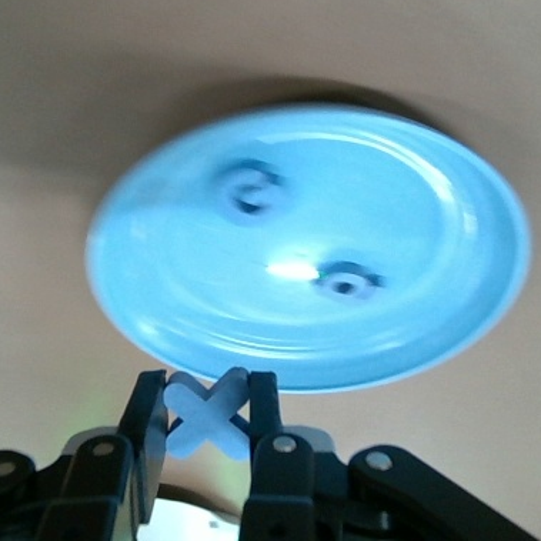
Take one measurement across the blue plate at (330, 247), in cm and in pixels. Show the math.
Actual size ≈ 19.3 cm
Edge pixels: (87, 249), (530, 249)
Size in the image = 530 − 87 = 443 px
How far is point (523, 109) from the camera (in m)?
0.218
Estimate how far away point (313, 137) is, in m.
0.218
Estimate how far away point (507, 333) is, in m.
0.319
